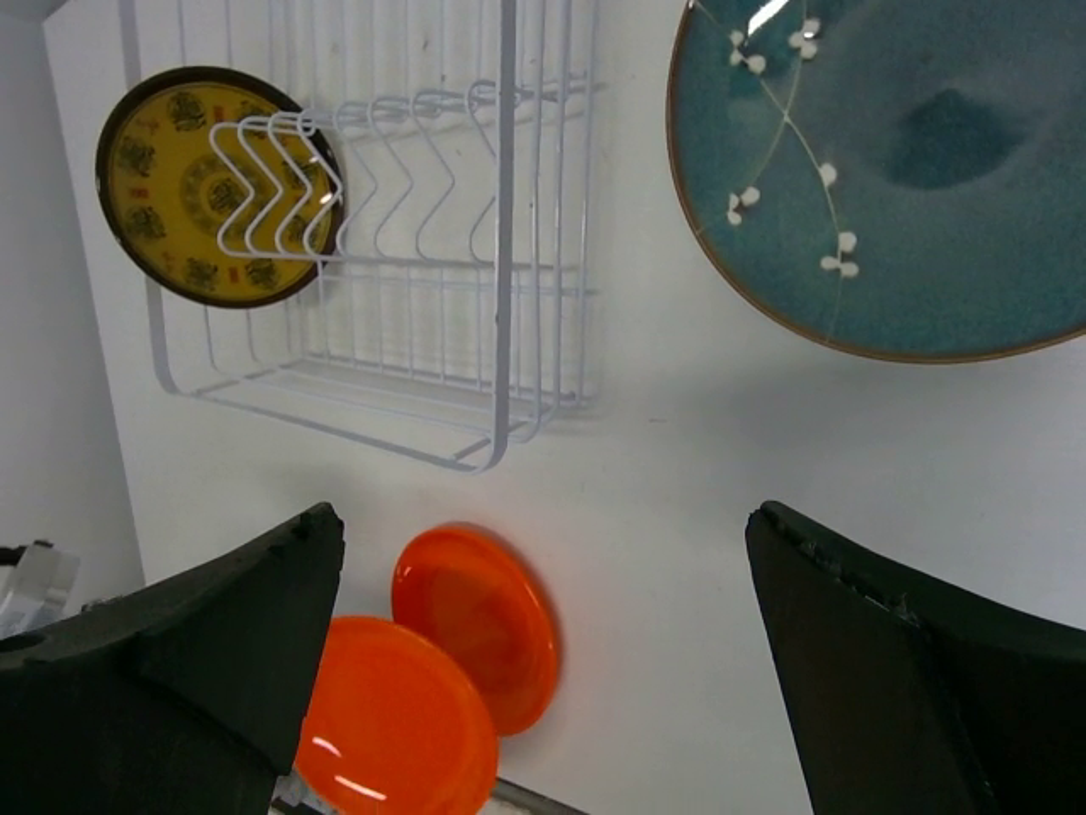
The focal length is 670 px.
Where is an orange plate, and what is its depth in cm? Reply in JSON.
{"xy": [465, 593], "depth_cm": 46.9}
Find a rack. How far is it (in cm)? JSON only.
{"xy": [431, 347], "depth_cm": 45.5}
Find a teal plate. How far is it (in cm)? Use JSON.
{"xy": [879, 153], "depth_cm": 26.8}
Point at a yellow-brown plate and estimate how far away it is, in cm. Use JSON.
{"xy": [167, 194], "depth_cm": 40.5}
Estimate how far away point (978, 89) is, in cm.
24.8
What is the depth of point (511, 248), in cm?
40.2
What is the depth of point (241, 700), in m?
0.10
